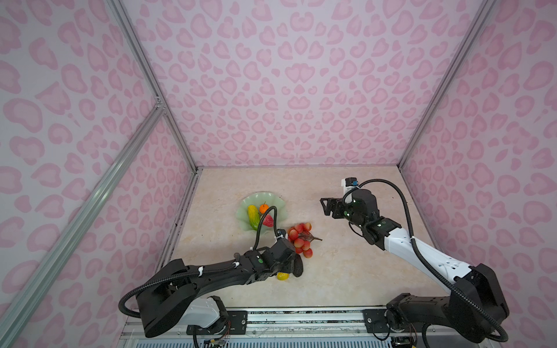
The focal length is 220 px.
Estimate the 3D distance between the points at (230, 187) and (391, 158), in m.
0.921
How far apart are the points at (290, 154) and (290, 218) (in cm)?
37.9
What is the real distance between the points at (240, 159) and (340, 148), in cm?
56.2
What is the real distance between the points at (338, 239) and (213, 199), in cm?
63.7
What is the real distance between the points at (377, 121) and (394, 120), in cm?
7.8
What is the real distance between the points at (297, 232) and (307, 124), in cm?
52.9
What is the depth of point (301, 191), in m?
1.130
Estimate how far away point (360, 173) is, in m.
1.208
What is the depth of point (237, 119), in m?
1.041
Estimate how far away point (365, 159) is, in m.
1.238
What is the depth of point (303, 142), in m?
1.155
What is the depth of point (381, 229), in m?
0.598
